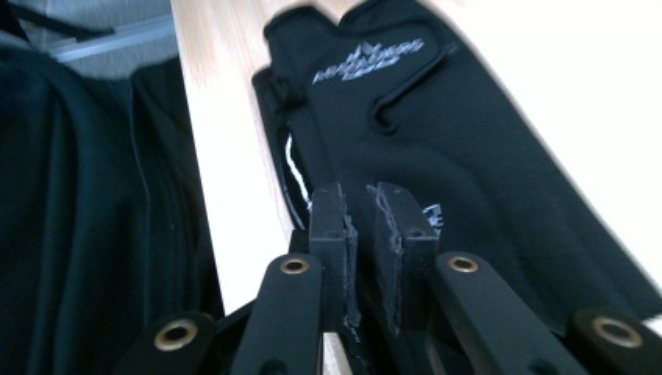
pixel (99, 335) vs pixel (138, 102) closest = pixel (99, 335)
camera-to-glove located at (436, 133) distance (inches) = 5.7
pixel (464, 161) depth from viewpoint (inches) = 5.2
